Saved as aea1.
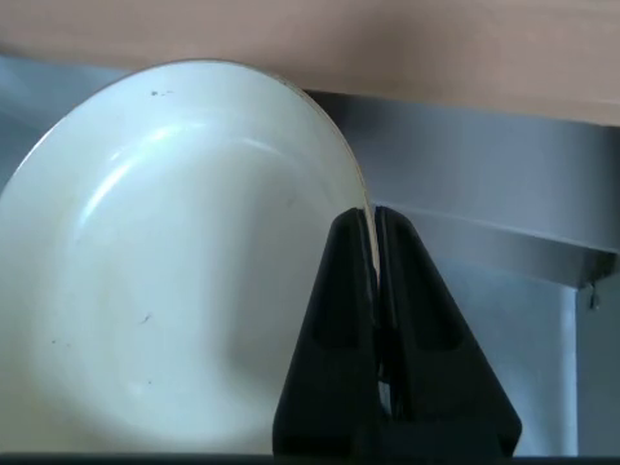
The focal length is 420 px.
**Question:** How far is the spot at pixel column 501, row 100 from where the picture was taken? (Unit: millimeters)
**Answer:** about 145 mm

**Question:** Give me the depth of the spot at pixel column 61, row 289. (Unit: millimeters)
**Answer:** about 162 mm

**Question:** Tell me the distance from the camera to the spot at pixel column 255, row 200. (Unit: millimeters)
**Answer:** about 150 mm

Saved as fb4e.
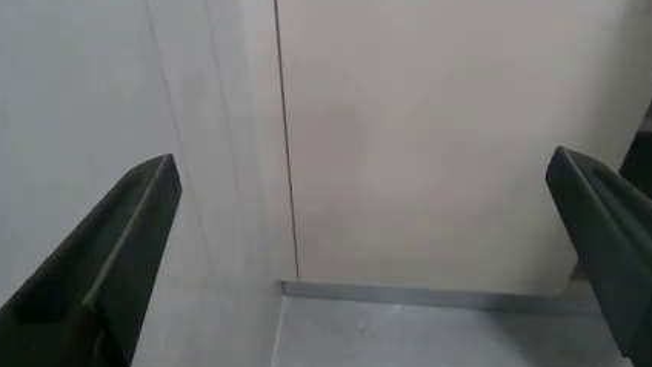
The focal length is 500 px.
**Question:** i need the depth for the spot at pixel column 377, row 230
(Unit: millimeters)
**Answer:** about 687 mm

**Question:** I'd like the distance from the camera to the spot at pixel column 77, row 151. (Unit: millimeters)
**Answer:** about 214 mm

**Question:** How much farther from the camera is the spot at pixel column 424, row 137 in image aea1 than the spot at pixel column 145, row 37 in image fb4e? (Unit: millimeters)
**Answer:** 279 mm

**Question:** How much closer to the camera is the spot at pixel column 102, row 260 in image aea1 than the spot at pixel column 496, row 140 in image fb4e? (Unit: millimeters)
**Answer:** 414 mm

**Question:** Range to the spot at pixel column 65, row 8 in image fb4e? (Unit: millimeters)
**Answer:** about 199 mm

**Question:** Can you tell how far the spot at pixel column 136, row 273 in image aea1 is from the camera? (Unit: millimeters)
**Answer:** about 161 mm

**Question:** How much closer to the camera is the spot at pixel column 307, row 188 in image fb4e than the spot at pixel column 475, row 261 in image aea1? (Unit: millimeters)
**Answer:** 110 mm

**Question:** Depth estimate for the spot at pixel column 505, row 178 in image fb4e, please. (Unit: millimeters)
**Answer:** about 614 mm

